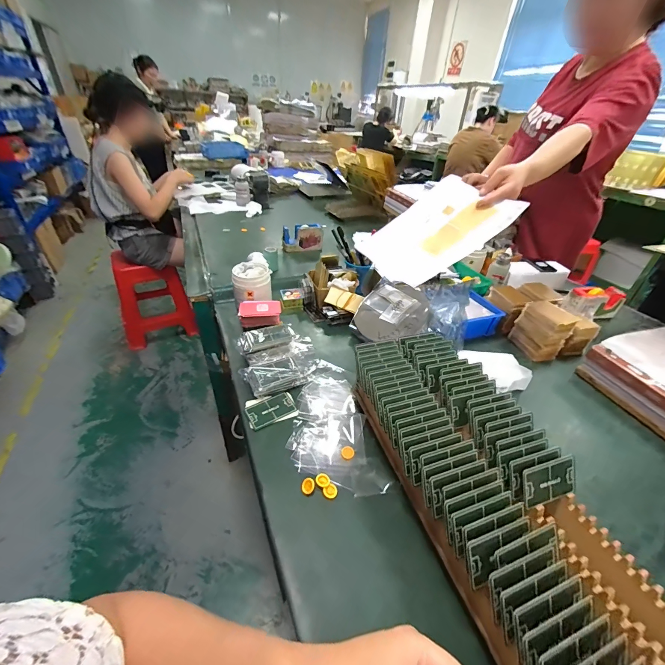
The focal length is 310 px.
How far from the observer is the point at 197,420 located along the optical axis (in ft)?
4.791

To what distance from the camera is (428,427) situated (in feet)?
1.402

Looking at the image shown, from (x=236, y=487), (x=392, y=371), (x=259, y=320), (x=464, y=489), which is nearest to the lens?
(x=464, y=489)

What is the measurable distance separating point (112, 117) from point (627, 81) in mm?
1945

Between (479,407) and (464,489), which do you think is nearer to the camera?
(464,489)

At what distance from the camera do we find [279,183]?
1715 millimetres

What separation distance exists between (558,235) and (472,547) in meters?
1.189

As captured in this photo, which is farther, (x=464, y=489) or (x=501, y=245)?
(x=501, y=245)

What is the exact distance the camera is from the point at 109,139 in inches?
58.17

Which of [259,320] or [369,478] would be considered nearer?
[369,478]

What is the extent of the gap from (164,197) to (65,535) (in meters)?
1.434

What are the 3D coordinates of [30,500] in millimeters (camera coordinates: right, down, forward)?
(-1083, 602, 1121)

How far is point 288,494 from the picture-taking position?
1.484 ft

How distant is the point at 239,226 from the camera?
1.289 metres

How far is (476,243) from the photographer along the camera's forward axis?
0.616 meters

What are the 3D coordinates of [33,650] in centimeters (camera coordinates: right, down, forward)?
(-16.4, 17.4, 17.2)

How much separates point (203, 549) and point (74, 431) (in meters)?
0.842

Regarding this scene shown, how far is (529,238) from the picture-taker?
3.812ft

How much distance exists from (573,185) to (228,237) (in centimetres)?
121.4

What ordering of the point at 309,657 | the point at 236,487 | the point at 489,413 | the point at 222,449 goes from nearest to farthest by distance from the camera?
the point at 309,657 < the point at 489,413 < the point at 236,487 < the point at 222,449

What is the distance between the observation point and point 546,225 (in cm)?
111.0

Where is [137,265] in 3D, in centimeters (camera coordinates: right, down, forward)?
(-108.6, -37.3, 174.2)

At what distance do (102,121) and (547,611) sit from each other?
6.889 ft
